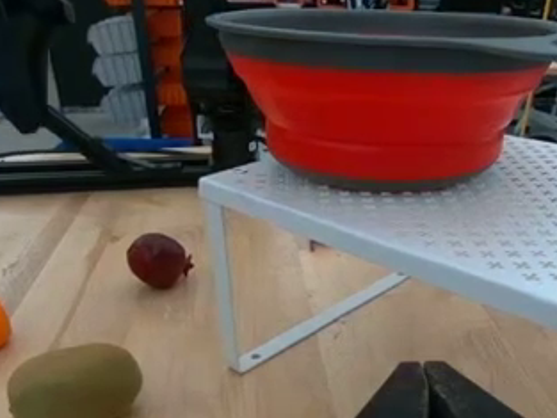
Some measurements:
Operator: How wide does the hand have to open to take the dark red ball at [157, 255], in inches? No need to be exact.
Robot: 2 in
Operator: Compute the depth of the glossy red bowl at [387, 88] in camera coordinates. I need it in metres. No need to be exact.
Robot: 0.25 m
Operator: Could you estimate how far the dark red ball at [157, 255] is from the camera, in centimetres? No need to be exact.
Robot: 48 cm
